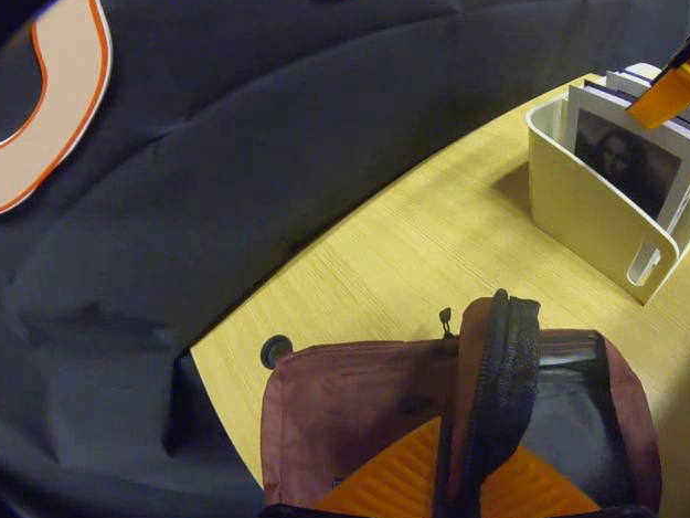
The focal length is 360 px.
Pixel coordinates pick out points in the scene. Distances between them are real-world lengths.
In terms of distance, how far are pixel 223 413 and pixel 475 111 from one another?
67.1cm

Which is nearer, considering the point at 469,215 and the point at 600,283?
the point at 600,283

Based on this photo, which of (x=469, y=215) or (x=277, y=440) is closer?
(x=277, y=440)

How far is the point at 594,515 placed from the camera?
0.152ft

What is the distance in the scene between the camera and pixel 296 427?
1.086ft

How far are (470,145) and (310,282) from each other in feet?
1.32

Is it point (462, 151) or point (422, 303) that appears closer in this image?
point (422, 303)

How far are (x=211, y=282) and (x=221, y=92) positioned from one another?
0.30 m

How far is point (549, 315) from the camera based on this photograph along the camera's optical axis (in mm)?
378

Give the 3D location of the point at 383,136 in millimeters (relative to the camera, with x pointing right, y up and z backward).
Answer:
(44, 191, -457)

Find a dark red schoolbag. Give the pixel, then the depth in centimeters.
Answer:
(342, 411), 32.4 centimeters

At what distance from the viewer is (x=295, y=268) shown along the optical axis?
58.3 centimetres

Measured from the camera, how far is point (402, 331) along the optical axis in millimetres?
446

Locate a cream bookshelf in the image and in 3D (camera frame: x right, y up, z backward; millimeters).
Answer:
[596, 218], at (280, 60, -324)

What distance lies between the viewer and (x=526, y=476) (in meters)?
0.08

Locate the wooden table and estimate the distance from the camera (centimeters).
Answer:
[403, 256], 51.5 centimeters

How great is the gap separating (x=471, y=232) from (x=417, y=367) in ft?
0.88

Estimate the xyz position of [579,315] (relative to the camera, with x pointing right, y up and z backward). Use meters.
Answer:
(0.286, -0.078, -0.360)

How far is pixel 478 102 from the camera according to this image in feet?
1.61

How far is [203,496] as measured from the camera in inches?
17.01
